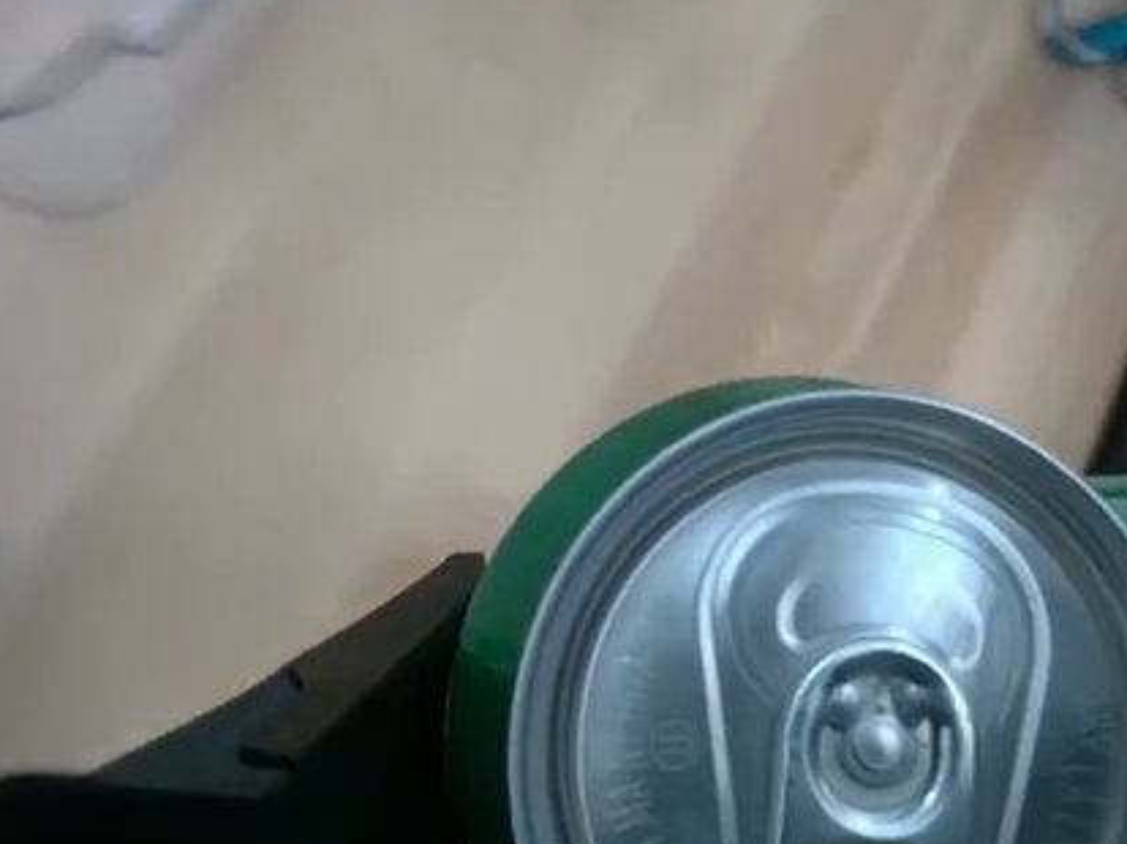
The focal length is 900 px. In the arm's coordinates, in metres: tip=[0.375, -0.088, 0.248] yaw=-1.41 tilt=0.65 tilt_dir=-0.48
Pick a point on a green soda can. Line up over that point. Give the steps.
Green soda can: pixel (856, 703)
Spot straight below the gripper: (774, 609)
Error right in the image ≈ -0.013 m (measured parallel to the ground, though from here the point appears right of the landing spot)
Error up in the image ≈ -0.007 m
Image right, in the arm's axes = (cos(yaw), sin(yaw)) = (cos(-1.41), sin(-1.41)) = (0.160, -0.987)
Image up, in the arm's axes = (-sin(yaw), cos(yaw)) = (0.987, 0.160)
Move = error right × image right + error up × image up = -0.013 × (0.160, -0.987) + (-0.007) × (0.987, 0.160) = (-0.009, 0.012) m
Target = tip + move = (0.375, -0.088) + (-0.009, 0.012) = (0.366, -0.076) m
Distance to move = √((-0.009)² + 0.012²) = 0.015 m
Lined up before the move (within 0.02 m)? 0.015 < 0.02, so yes
